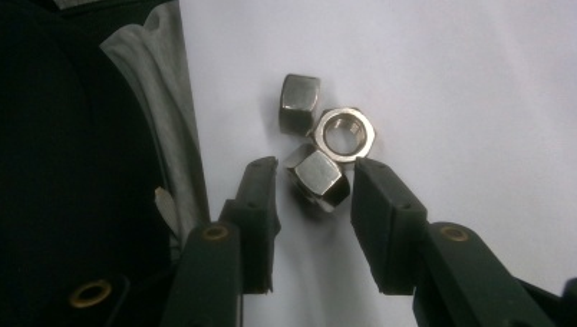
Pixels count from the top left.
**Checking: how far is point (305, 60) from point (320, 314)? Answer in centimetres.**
~9.7 centimetres

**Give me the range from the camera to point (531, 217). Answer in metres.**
~0.115 metres

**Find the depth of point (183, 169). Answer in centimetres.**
~17.7 centimetres

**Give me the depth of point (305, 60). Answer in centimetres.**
~12.8 centimetres

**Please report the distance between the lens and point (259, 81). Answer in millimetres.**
~127 millimetres

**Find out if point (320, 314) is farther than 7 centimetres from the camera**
yes

